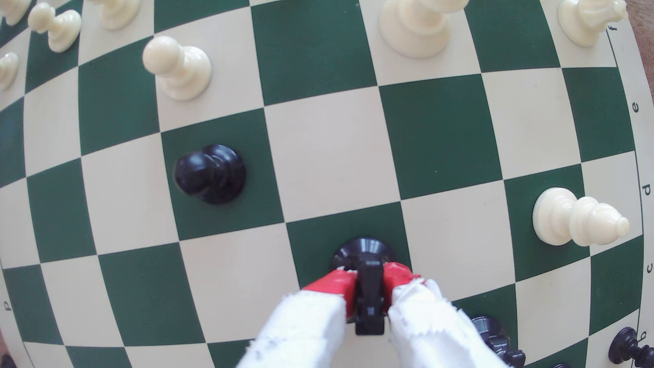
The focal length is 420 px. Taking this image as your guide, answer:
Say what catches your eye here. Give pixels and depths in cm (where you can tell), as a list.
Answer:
- black knight (368, 293)
- dark green square (311, 247): 13.2 cm

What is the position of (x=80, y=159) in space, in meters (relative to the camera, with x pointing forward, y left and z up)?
(0.127, 0.098, 0.012)

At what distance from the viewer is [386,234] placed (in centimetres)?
13.3

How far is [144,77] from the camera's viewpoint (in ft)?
0.418

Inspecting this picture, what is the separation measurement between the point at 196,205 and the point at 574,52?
6.01 inches

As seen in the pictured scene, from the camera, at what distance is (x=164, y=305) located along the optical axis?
130 millimetres

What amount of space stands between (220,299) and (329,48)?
0.295 ft

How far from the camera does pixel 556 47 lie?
13.4 centimetres

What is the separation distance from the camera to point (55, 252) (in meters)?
0.127

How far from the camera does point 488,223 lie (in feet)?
0.441

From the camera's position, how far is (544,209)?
130mm

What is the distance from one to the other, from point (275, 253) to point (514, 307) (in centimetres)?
8.7

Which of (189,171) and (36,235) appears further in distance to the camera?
(36,235)

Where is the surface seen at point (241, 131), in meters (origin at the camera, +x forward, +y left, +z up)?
(0.130, 0.032, 0.020)

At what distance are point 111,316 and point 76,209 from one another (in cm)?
4.2

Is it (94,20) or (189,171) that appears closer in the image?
(189,171)

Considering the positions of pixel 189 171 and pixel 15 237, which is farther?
pixel 15 237

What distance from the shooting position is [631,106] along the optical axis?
0.449 ft
